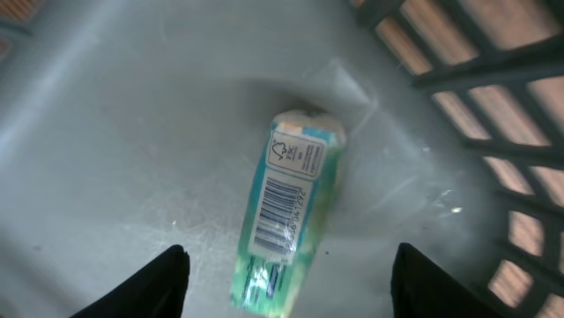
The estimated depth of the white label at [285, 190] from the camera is 10 centimeters.
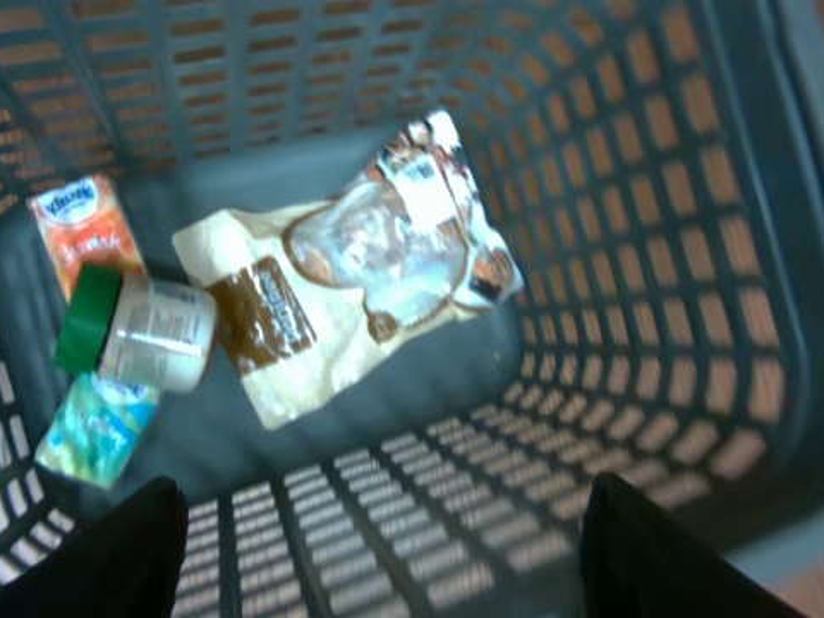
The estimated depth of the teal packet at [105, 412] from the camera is 35 centimeters.
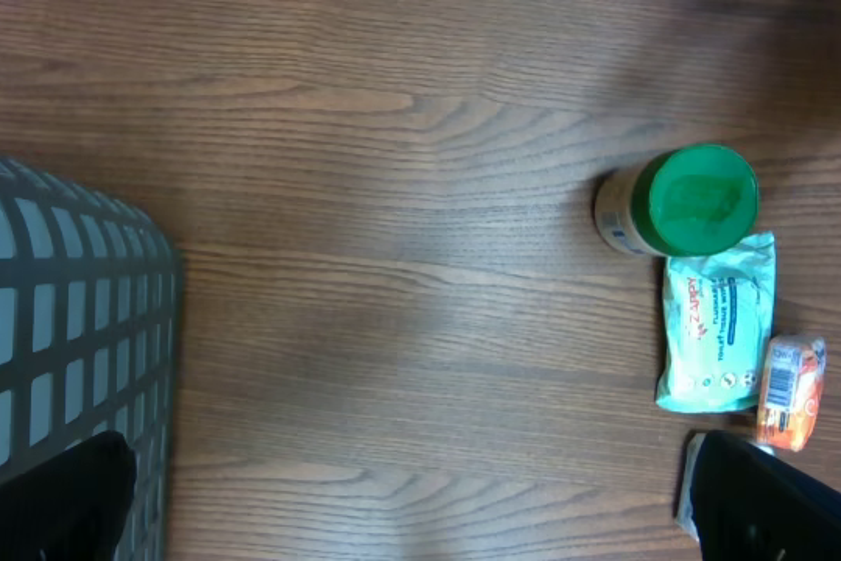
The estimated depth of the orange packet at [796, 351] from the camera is 35 centimeters.
